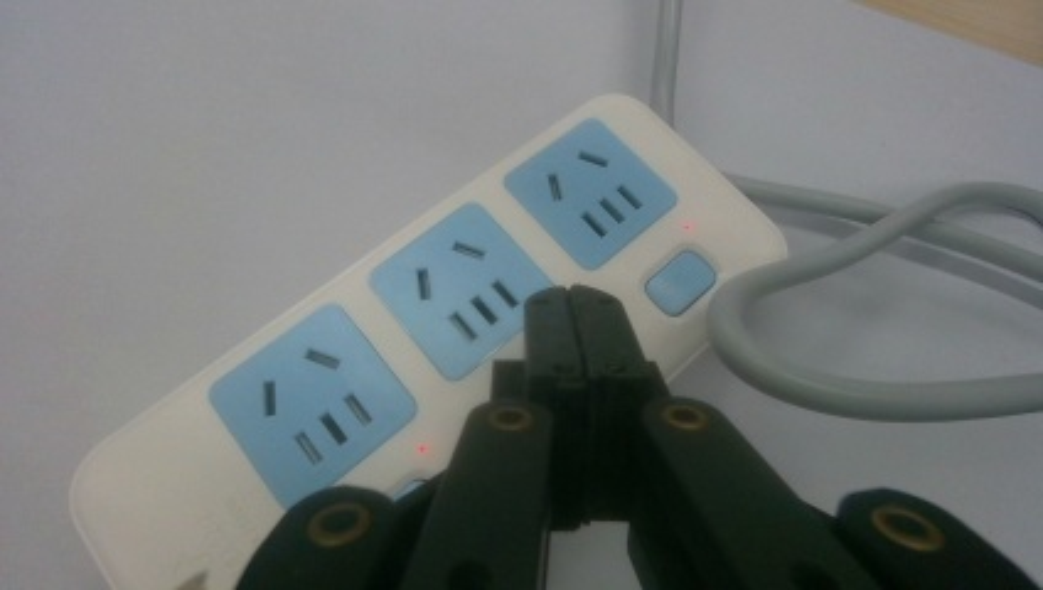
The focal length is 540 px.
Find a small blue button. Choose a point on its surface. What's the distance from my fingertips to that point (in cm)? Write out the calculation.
Where the fingertips would meet: at (562, 326), depth ≈ 11.2 cm
Small blue button: at (682, 281), depth ≈ 13.0 cm
Forward = object depth - fingertip depth = 13.0 - 11.2 = 1.8 cm
Right of the fingertips ≈ 3.1 cm
Down from the fingertips ≈ -1.0 cm
Total distance = √(forward² + right² + down²) = √(1.8² + 3.1² + (-1.0)²) = 3.7 cm
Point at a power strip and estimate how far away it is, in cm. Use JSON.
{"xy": [330, 404], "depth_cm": 11.5}
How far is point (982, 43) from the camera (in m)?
0.236
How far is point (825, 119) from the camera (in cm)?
18.8
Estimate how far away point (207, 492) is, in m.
0.108
